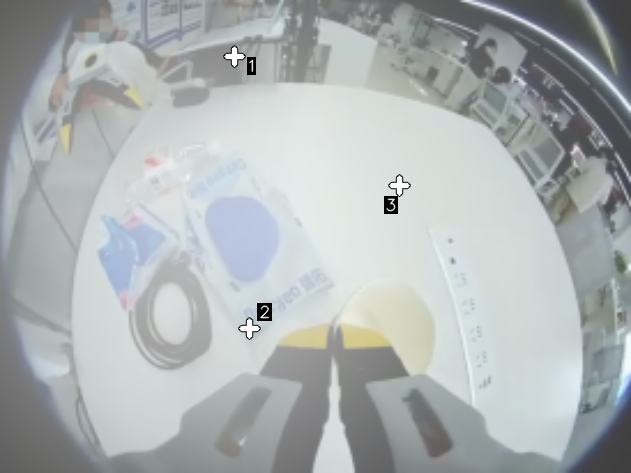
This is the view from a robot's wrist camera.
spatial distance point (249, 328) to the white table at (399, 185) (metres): 0.29
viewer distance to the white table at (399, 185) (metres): 0.32
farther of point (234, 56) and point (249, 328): point (234, 56)
